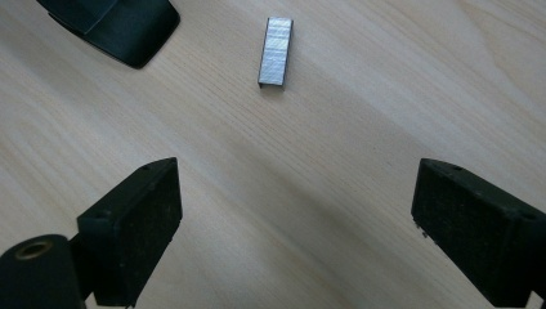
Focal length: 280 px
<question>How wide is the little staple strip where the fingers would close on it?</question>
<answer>1.2 centimetres</answer>
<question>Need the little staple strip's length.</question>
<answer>3.3 centimetres</answer>
